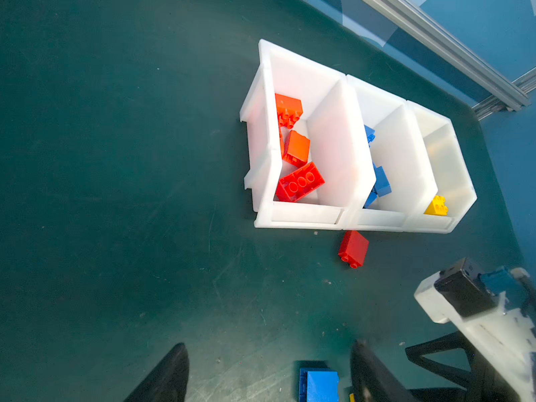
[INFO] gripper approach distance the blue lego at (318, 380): 73 mm
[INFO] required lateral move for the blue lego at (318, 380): right
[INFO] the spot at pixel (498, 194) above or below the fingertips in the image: above
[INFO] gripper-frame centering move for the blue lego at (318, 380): right 52 mm; down 156 mm
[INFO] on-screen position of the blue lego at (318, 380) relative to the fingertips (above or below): below
